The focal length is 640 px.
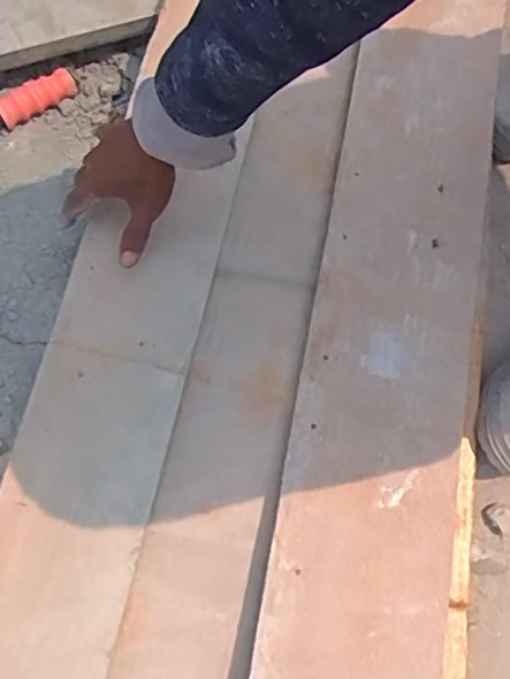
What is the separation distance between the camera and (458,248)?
623 mm

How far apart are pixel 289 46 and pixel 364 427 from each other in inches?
13.23

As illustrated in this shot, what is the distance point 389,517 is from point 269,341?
7.23 inches

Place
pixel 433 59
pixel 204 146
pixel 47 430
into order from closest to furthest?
pixel 204 146 → pixel 47 430 → pixel 433 59

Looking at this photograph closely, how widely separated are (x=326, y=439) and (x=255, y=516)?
9.1cm

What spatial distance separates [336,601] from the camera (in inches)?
20.94

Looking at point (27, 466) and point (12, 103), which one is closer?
point (27, 466)

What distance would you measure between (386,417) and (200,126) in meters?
0.302

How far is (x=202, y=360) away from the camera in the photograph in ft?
1.906

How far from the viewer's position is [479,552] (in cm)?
62.8

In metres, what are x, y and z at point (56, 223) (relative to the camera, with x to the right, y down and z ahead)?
(-0.209, -0.123, 0.671)

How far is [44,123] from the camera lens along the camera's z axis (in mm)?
694

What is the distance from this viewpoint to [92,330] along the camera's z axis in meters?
0.564

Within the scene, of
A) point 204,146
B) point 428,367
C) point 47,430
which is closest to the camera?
point 204,146

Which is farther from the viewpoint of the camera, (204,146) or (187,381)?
(187,381)

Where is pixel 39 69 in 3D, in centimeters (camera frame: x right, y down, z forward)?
(-23.8, -29.9, 69.2)

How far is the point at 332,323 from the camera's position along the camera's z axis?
0.590 metres

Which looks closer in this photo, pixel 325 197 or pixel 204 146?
pixel 204 146

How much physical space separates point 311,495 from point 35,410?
0.242 meters

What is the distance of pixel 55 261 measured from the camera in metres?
0.665

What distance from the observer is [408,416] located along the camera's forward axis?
58.1 cm

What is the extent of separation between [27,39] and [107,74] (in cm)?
9.6

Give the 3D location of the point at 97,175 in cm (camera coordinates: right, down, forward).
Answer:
(-13.2, -13.8, 52.9)
